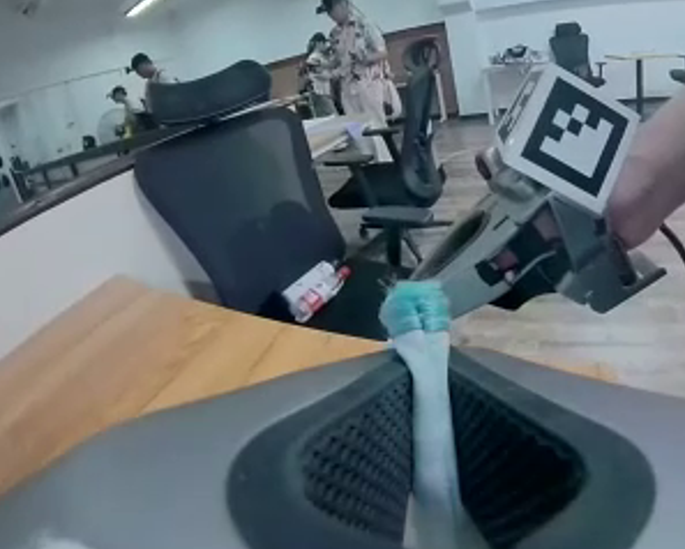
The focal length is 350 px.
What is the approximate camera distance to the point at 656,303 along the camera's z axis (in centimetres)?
108.3

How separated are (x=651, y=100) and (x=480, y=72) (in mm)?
2105

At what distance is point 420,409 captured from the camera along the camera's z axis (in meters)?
0.104

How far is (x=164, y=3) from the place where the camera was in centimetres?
469.8

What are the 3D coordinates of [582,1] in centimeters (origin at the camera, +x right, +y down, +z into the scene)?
(251.8, -289.5, 237.1)

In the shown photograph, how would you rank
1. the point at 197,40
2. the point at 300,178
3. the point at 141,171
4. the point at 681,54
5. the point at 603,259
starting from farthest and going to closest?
the point at 197,40
the point at 681,54
the point at 300,178
the point at 141,171
the point at 603,259

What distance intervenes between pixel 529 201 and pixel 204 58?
20.956 feet

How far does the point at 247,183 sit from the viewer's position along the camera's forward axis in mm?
1001

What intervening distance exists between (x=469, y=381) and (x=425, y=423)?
0.021 m

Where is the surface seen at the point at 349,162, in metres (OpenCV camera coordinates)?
(0.019, -0.502, 1.539)

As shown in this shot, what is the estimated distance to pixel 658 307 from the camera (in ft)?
3.491

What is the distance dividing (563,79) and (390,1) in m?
4.546

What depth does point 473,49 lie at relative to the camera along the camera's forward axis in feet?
10.843

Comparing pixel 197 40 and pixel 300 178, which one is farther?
pixel 197 40

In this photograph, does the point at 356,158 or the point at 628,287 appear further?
the point at 356,158

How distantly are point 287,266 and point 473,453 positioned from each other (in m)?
1.025

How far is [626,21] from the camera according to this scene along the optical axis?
2.240 m

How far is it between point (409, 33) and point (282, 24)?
1894 millimetres

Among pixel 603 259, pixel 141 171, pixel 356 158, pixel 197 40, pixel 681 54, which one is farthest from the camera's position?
pixel 197 40

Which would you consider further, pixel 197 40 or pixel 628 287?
pixel 197 40

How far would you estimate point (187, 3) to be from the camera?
4539mm

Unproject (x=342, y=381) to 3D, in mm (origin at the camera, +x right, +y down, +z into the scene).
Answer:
(-1, 29, 99)

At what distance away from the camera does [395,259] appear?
1149 millimetres
